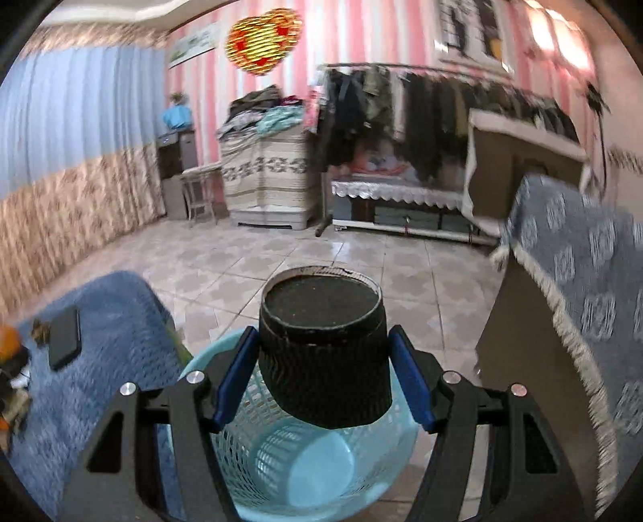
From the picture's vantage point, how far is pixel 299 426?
0.39m

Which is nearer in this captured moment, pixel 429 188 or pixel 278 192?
pixel 429 188

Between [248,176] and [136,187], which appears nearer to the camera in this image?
[248,176]

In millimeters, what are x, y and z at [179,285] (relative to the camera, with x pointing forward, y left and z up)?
(1326, 877, -134)

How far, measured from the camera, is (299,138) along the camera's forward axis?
66.02 inches

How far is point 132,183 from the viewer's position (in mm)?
2087

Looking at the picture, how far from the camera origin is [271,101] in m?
1.71

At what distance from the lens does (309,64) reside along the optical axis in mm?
1734

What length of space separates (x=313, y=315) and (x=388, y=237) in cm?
187.1

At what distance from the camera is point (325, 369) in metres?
0.09

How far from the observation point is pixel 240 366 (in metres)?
0.08

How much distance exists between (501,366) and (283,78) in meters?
2.61

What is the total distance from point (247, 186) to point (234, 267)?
0.80 meters

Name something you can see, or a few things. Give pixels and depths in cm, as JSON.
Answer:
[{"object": "black ribbed paper cup", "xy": [324, 353], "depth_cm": 9.2}]

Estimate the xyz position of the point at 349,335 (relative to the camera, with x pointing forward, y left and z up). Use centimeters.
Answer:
(9.3, -1.0, -2.8)

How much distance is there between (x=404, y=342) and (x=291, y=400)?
2.28 inches

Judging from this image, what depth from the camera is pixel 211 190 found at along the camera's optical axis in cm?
243.6

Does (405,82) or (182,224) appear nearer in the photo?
(405,82)
